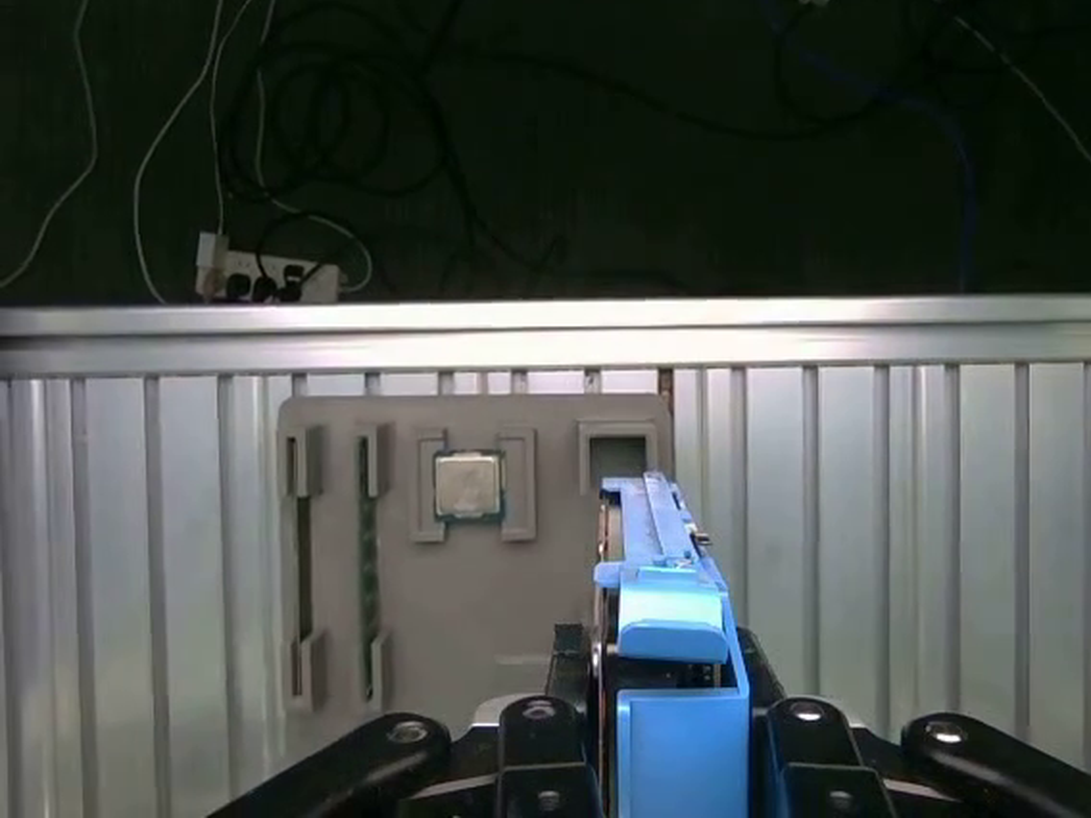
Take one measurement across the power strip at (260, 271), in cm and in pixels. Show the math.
Real size ≈ 22.5 cm
Edge pixels: (196, 265), (341, 279)
Size in the image = √((341 − 196)² + (279 − 265)²) = 146 px
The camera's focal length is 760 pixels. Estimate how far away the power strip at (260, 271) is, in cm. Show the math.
Distance from the camera = focal length × real size / size in the image = 760 × 22.5 / 146 = 117.1 cm
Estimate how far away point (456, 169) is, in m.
1.244
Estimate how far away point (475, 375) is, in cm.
41.3
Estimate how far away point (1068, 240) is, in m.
1.282
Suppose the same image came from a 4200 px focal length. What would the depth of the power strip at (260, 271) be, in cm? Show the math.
Distance from the camera = focal length × real size / size in the image = 4200 × 22.5 / 146 = 647.3 cm
